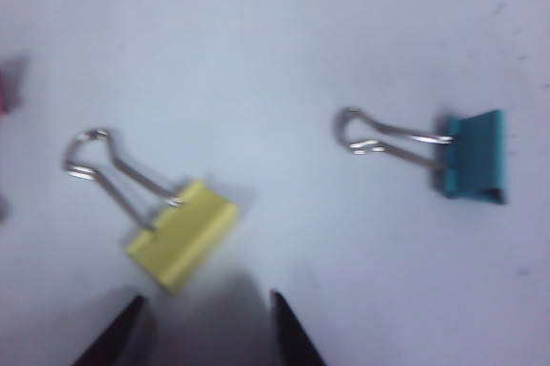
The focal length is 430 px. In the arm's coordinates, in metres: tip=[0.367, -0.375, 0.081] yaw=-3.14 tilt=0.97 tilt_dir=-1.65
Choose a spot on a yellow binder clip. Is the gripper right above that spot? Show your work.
Yellow binder clip: pixel (172, 244)
Spot straight below the gripper: (209, 312)
Gap right in the picture ≈ -0.010 m
Gap up in the picture ≈ 0.013 m
Picture right, in the arm's axes = (cos(yaw), sin(yaw)) = (cos(-3.14), sin(-3.14)) = (-1.000, -0.002)
Picture up, in the arm's axes = (-sin(yaw), cos(yaw)) = (0.002, -1.000)
Move = gap right * picture right + gap up * picture up = -0.010 * (-1.000, -0.002) + 0.013 * (0.002, -1.000) = (0.010, -0.013) m
Target = tip + move = (0.367, -0.375) + (0.010, -0.013) = (0.377, -0.388) m
Length of the move = sqrt(0.010^2 + (-0.013)^2) = 0.016 m
Lined up (within 0.02 m)? 0.016 < 0.02, so yes
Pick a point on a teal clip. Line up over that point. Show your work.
Teal clip: pixel (472, 165)
Spot straight below the gripper: (209, 312)
Gap right in the picture ≈ 0.066 m
Gap up in the picture ≈ 0.038 m
Picture right, in the arm's axes = (cos(yaw), sin(yaw)) = (cos(-3.14), sin(-3.14)) = (-1.000, -0.002)
Picture up, in the arm's axes = (-sin(yaw), cos(yaw)) = (0.002, -1.000)
Move = gap right * picture right + gap up * picture up = 0.066 * (-1.000, -0.002) + 0.038 * (0.002, -1.000) = (-0.066, -0.038) m
Target = tip + move = (0.367, -0.375) + (-0.066, -0.038) = (0.301, -0.413) m
Length of the move = sqrt((-0.066)^2 + (-0.038)^2) = 0.076 m
Lined up before moving (within 0.02 m)? 0.076 >= 0.02, so no
